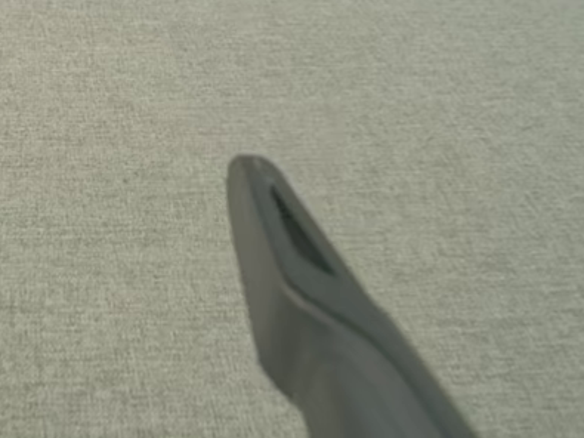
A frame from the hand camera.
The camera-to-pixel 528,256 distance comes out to 241 mm.
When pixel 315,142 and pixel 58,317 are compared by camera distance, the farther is pixel 315,142.
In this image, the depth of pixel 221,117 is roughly 257 mm.
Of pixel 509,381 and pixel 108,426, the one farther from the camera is pixel 509,381.
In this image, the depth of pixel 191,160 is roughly 237 mm.
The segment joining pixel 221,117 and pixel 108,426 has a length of 122 mm.
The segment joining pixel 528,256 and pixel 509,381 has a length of 46 mm.
